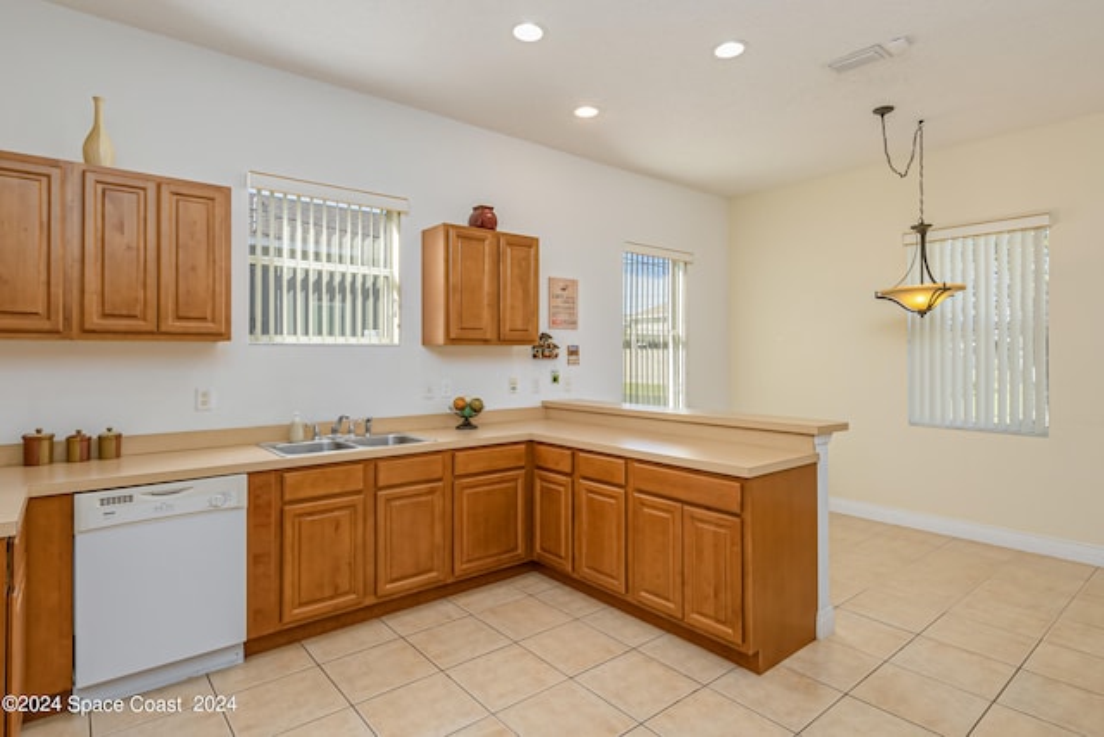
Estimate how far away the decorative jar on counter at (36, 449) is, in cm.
256.1
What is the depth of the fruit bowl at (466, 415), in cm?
390.8
